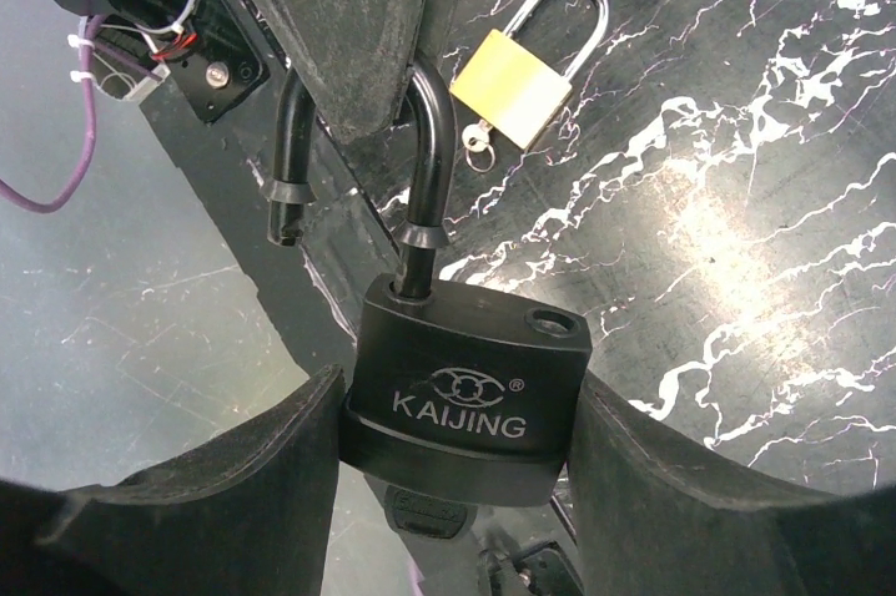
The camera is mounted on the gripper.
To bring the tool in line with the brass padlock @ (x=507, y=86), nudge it right.
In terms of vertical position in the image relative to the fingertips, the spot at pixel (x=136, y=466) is further down.
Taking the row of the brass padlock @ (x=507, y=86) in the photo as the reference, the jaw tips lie below it.
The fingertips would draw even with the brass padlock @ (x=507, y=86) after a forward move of 25 cm.
